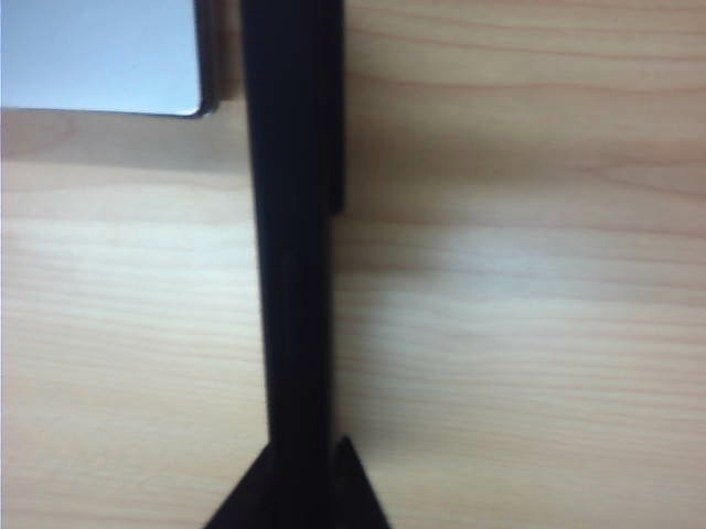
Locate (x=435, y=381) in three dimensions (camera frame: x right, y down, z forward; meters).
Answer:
(0.025, 0.039, 0.164)

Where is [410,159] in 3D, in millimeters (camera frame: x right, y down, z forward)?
(14, -29, 140)

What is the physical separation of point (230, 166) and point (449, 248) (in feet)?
0.225

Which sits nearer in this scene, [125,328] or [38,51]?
[38,51]

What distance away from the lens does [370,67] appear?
5.25 inches

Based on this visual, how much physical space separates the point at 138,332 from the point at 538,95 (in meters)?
0.143

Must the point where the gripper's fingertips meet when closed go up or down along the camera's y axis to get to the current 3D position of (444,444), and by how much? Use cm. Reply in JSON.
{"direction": "down", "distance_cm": 2.5}

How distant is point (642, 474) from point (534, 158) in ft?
0.376

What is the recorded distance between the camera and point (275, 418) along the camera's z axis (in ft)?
0.257

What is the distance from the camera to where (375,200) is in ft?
0.476

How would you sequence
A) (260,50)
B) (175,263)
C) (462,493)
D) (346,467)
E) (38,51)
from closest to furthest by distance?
1. (260,50)
2. (346,467)
3. (38,51)
4. (175,263)
5. (462,493)

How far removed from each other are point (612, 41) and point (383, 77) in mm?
58

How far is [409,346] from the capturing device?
0.526 ft

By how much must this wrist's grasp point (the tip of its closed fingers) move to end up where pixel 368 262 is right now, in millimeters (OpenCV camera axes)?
(12, -37, 56)

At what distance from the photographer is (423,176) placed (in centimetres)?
14.2

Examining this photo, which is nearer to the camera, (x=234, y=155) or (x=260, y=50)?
(x=260, y=50)

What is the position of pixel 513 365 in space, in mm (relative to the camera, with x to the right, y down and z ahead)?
(49, 32, 159)

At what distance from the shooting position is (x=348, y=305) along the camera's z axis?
0.157 meters

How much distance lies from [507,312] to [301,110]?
0.111 meters

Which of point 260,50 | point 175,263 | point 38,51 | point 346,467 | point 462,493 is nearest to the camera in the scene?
point 260,50

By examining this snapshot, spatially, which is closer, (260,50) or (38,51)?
(260,50)

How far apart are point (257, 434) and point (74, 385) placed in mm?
67

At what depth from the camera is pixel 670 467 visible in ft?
0.547

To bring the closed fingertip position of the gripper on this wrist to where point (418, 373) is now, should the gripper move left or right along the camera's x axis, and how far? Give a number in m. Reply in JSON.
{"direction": "right", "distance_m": 0.028}

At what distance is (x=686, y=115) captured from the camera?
0.428 ft

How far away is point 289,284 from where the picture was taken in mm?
70

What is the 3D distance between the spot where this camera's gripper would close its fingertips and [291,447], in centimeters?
1.8
